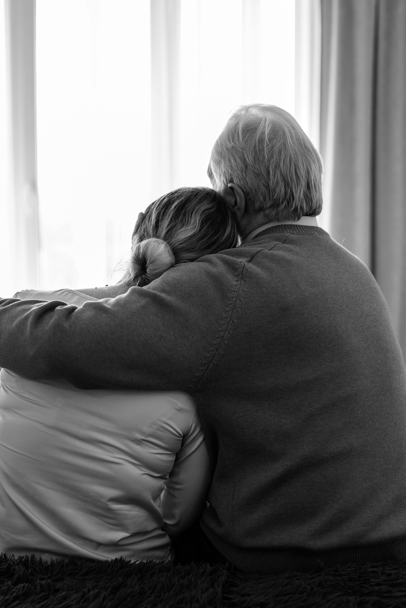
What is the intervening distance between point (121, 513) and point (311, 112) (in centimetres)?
231

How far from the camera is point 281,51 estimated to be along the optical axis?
8.64 ft

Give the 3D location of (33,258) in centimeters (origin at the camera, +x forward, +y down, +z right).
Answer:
(227, -20, -72)

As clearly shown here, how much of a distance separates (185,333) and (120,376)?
0.12 meters

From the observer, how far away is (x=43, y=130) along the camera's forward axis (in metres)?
2.29

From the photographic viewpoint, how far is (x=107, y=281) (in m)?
2.26

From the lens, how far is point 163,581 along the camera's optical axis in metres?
0.69

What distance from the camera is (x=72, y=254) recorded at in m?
2.34

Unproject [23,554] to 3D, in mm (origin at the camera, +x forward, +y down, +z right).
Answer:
(884, 417, -299)

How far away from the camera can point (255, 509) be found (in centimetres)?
89

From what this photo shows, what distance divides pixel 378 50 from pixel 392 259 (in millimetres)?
1011

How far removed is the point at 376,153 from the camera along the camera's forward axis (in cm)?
261

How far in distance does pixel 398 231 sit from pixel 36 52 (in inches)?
72.1

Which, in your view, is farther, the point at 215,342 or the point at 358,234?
the point at 358,234

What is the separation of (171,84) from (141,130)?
252 mm

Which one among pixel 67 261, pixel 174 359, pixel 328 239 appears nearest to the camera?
pixel 174 359

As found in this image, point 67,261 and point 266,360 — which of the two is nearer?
point 266,360

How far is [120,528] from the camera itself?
88cm

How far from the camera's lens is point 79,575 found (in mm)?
747

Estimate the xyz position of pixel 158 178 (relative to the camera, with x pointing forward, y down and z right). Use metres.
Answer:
(2.45, -0.58, -0.20)

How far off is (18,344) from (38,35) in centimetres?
188

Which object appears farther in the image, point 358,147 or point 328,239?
point 358,147

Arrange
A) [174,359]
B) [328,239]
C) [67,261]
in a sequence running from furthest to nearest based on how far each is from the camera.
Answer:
[67,261] → [328,239] → [174,359]
